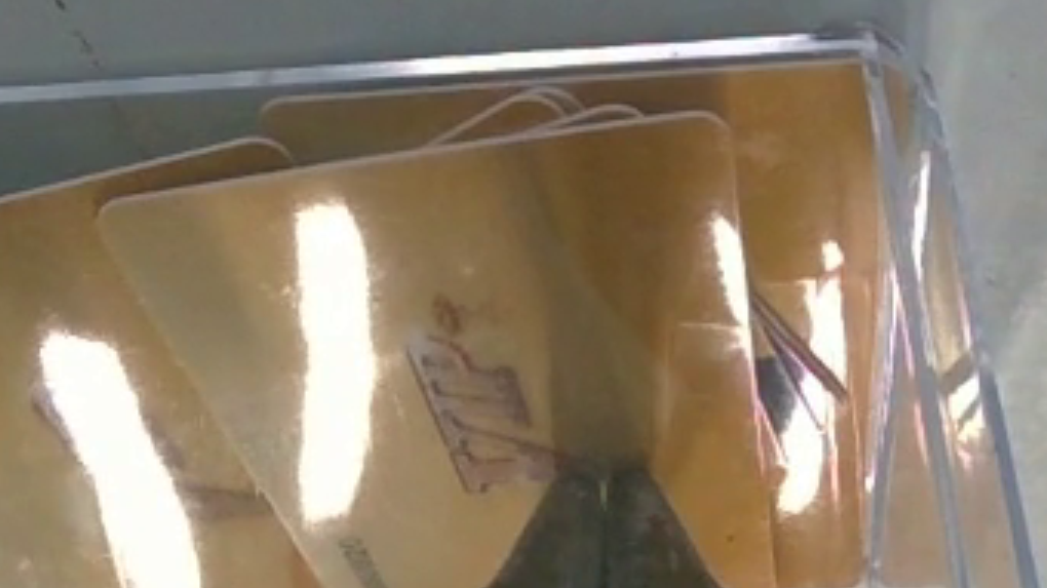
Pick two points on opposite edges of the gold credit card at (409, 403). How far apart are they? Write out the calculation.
Physical size ≈ 5.4 cm
Opposite edges: (225, 428), (750, 357)
Size in the image = √((750 - 225)² + (428 - 357)²) = 530 px
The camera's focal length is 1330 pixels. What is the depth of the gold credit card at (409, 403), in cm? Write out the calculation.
Depth = focal length · physical size / size in the image = 1330 · 5.4 / 530 = 13.6 cm
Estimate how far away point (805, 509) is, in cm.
15.0
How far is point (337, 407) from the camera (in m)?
0.14
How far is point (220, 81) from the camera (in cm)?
11.5
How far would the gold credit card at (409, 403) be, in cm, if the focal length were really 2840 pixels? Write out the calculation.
Depth = focal length · physical size / size in the image = 2840 · 5.4 / 530 = 28.9 cm
